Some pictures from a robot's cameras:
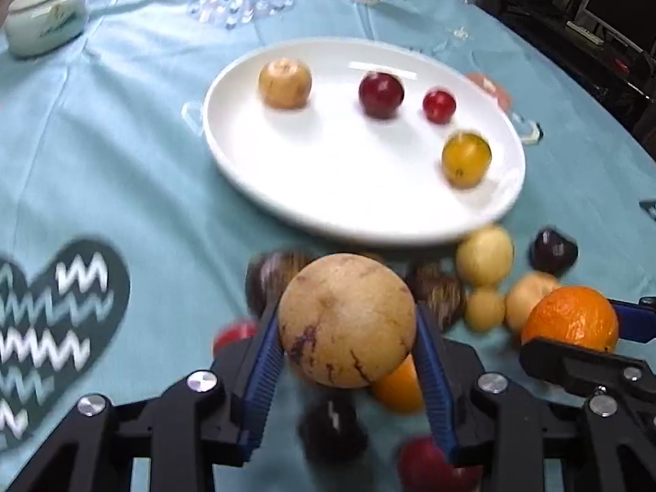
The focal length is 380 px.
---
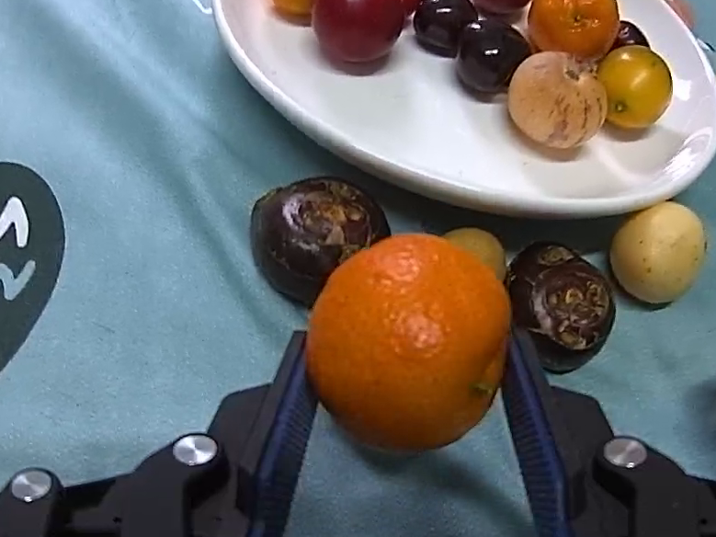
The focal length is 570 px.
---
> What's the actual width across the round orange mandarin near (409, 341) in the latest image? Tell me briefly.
3.8 centimeters
